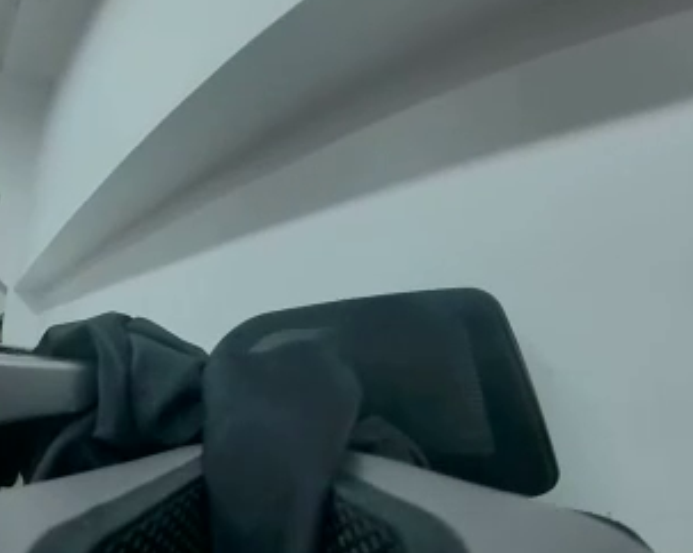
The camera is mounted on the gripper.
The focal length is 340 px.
In the actual world, the spot at (131, 286) is how far from the spot at (483, 449)?
A) 117 inches B) 28 inches C) 58 inches
=> B)
What's the camera depth reading for the spot at (552, 140)?
A) 24 inches B) 17 inches C) 36 inches D) 11 inches
=> D)
Can you estimate how far the spot at (552, 140) is from the spot at (239, 37)?
A) 13 inches B) 22 inches
=> A)
Estimate depth: the spot at (138, 286).
A) 26 inches B) 3 inches C) 13 inches D) 7 inches
=> A)
Estimate the distance from the camera to the spot at (58, 277).
A) 61 inches B) 41 inches C) 28 inches
=> B)
Find the distance between the spot at (186, 101) and the camera.
A) 15 inches B) 8 inches
=> A)
What distance is the spot at (483, 449) from the camera at?
A) 6 inches B) 3 inches C) 9 inches D) 2 inches
=> C)
